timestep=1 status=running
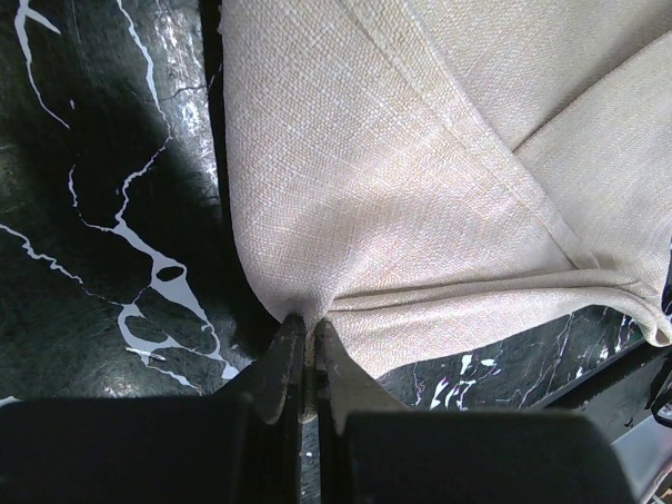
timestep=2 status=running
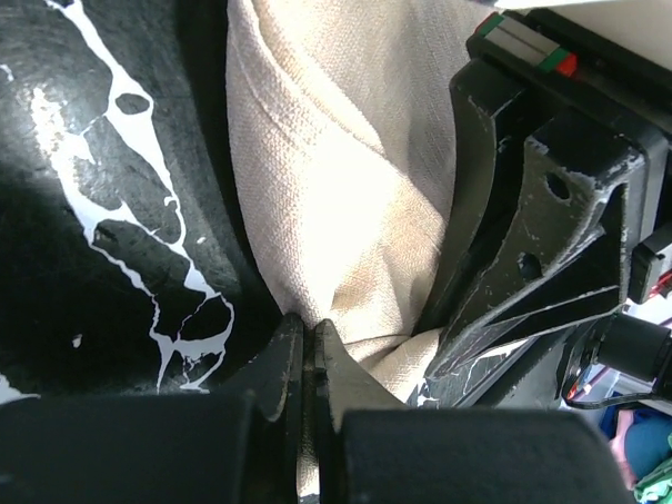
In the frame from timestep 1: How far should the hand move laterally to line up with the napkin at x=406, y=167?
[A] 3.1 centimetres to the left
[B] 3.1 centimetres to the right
B

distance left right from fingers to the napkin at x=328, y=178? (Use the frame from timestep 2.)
0.5 centimetres to the right

